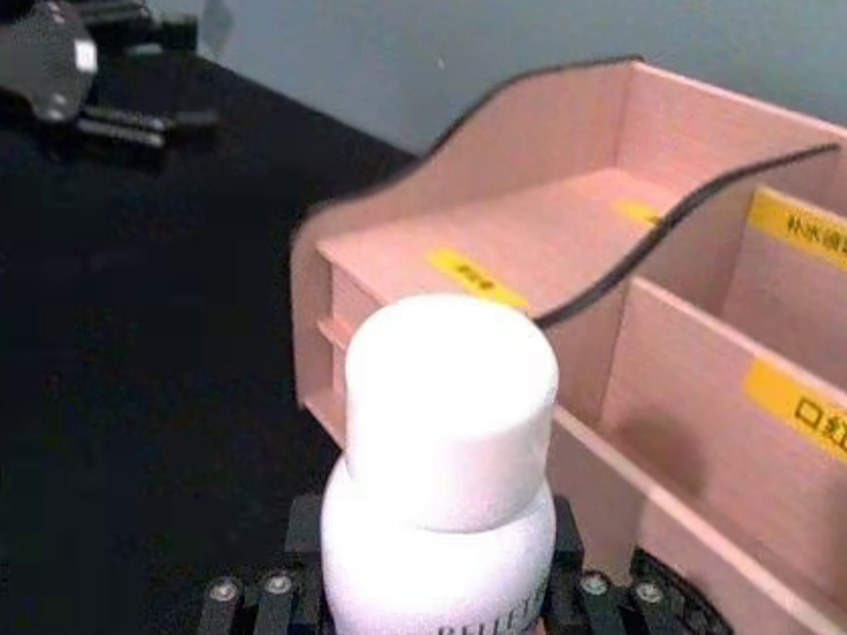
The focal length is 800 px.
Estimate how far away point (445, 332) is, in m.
0.124
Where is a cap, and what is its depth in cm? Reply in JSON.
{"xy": [449, 373], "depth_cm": 11.7}
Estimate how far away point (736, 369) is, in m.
0.235
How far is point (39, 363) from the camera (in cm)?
38.5
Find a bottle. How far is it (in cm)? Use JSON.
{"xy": [435, 506], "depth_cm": 11.9}
